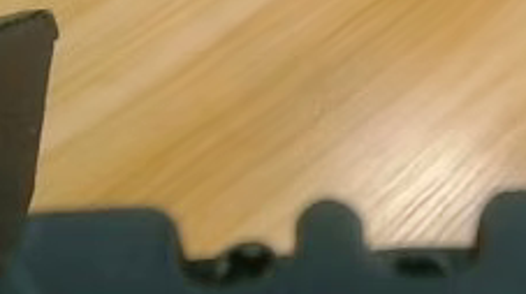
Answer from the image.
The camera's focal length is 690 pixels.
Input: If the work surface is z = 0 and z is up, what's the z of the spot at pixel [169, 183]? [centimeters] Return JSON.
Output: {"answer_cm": 0}
